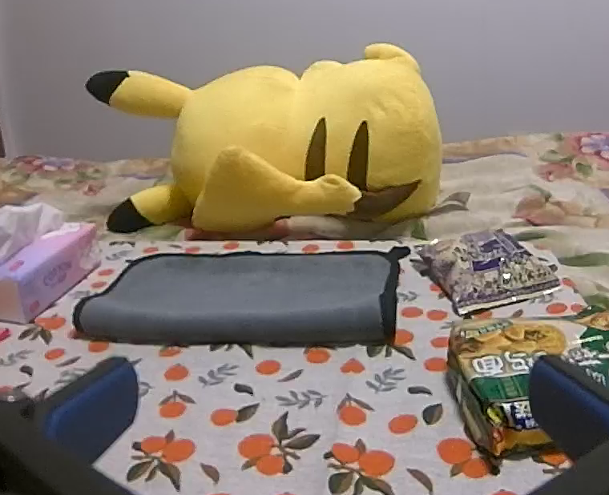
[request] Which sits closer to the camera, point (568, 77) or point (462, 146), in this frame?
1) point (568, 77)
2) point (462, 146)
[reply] 2)
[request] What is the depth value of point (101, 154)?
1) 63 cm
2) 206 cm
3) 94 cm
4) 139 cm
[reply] 2)
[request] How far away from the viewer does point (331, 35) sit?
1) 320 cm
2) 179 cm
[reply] 2)
